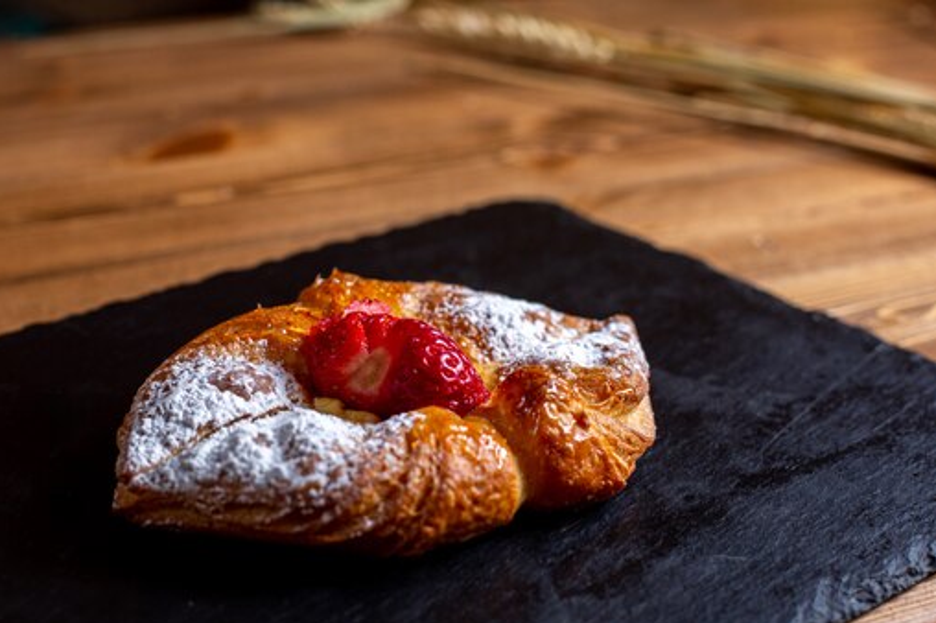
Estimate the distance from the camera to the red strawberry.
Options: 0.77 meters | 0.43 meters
0.43 meters
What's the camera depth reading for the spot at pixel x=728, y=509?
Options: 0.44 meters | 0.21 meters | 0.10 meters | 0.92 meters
0.44 meters
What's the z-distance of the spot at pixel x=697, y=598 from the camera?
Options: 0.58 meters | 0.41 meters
0.41 meters
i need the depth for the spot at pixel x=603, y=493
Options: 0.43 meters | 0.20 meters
0.43 meters
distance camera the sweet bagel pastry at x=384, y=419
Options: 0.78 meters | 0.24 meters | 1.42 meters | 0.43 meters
0.43 meters
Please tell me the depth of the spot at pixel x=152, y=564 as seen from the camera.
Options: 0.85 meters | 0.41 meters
0.41 meters
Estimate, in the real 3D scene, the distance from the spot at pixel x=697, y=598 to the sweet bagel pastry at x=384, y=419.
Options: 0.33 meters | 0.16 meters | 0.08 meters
0.08 meters
